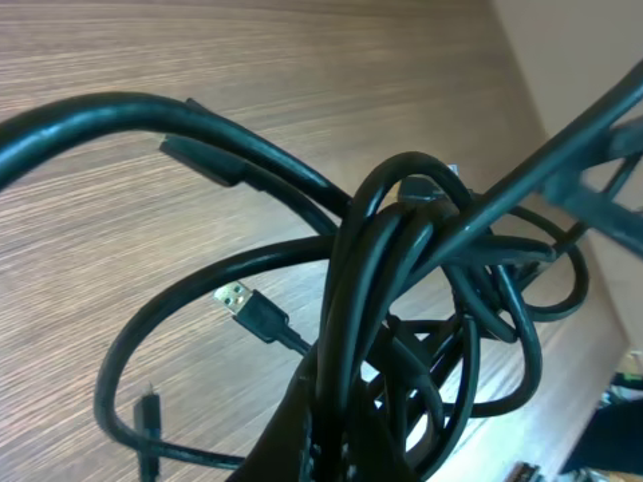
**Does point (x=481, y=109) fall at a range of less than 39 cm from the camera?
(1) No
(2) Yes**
(1)

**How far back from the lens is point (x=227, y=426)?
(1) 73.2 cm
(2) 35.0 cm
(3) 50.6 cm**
(2)

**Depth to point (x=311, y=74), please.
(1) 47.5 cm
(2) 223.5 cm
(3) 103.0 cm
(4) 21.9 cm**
(1)

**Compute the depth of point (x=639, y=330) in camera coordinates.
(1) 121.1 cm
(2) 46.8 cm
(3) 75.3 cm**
(3)

